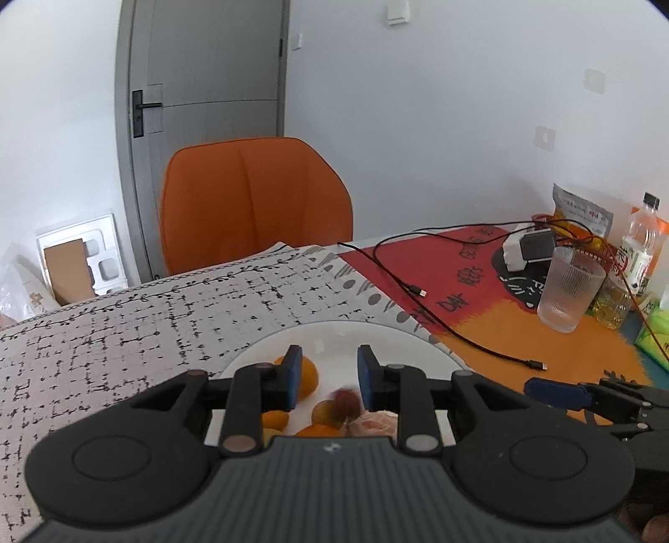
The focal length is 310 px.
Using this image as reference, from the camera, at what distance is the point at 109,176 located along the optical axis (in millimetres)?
1152

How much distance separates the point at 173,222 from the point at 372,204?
0.774 meters

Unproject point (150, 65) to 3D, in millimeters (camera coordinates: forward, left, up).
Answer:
(1004, 846, 995)

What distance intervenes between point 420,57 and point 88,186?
4.920 feet

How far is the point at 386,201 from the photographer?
3.514 ft

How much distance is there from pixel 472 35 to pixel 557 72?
0.265 m

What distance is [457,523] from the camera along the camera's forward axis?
3.6cm

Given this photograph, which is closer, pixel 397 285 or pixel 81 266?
pixel 397 285

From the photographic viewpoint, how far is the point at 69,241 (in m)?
1.116

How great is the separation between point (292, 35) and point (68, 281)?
5.598 ft

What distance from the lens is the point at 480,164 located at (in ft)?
2.364

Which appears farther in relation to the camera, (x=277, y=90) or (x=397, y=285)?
(x=277, y=90)

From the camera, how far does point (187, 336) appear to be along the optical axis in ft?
0.983

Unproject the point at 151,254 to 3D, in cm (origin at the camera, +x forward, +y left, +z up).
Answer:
(144.3, 94.8, 13.1)

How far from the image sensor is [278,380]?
0.320 ft

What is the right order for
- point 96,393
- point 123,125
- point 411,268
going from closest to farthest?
1. point 96,393
2. point 411,268
3. point 123,125

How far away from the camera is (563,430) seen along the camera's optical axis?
0.172ft

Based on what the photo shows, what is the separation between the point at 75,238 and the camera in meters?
1.138

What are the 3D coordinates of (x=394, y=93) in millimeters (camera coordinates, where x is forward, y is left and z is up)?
(884, -205, 612)

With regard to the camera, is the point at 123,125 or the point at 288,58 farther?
the point at 288,58

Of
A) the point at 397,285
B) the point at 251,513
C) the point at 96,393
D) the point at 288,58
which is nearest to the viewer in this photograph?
the point at 251,513

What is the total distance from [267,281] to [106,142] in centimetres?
134.6

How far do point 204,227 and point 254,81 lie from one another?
1188 mm
